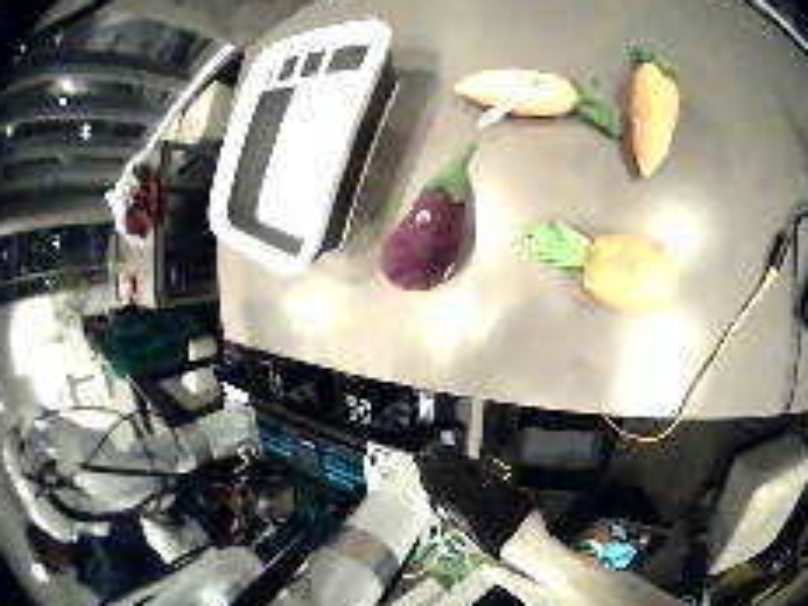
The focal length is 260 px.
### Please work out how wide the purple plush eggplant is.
7.0 cm or so.

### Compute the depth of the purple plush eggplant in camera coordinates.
It's about 29.6 cm away.

